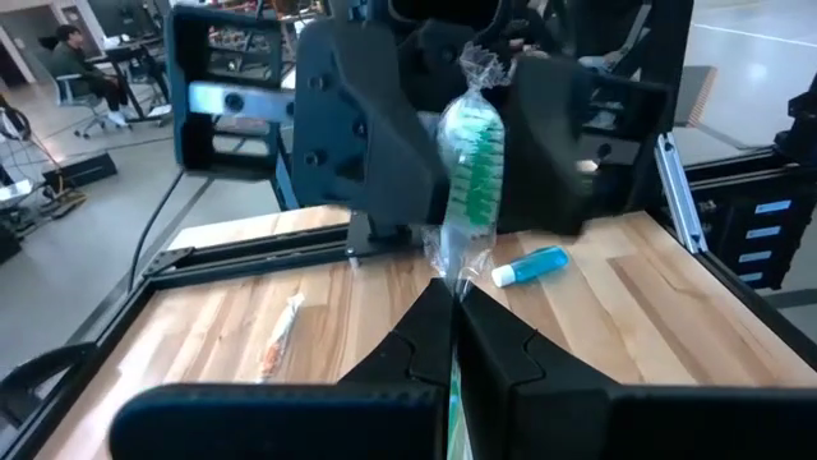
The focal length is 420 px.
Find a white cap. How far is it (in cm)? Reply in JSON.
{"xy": [503, 275], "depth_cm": 50.1}
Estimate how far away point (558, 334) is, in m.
0.434
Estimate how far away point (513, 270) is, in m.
0.503
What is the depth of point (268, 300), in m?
0.566
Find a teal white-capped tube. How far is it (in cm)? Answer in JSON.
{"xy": [549, 260], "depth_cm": 50.9}
